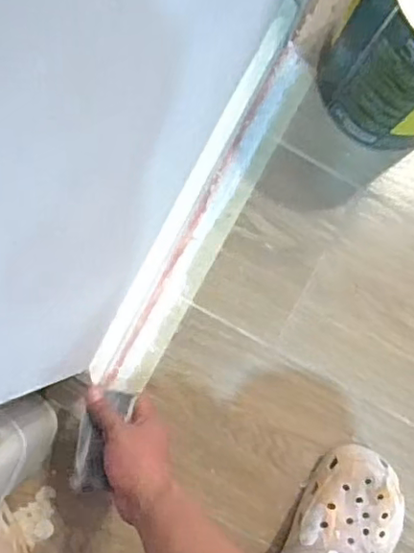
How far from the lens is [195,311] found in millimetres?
666

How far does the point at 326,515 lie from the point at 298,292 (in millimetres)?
248

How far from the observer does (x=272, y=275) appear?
2.221 ft

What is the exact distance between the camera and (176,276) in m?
0.67

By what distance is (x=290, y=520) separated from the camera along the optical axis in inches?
25.51

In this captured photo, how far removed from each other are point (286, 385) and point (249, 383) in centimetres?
4.2

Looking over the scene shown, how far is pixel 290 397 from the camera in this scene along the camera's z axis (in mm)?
668

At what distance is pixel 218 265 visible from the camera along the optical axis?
67.7 centimetres

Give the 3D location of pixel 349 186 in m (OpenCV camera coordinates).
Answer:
(0.159, -0.094, 0.707)

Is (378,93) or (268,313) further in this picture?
(268,313)

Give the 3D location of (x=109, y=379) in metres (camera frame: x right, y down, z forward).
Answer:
(-0.110, 0.119, 0.650)

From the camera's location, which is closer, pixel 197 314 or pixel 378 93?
pixel 378 93

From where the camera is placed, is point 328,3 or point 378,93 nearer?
point 378,93

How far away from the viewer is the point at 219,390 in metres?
0.67

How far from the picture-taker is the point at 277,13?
2.000 ft

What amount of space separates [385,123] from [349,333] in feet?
0.72

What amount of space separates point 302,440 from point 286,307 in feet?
0.50

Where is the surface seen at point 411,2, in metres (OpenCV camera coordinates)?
(0.154, -0.202, 0.507)

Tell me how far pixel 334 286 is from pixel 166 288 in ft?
0.63

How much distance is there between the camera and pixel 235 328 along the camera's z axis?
666mm

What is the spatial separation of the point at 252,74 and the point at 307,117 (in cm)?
10.2
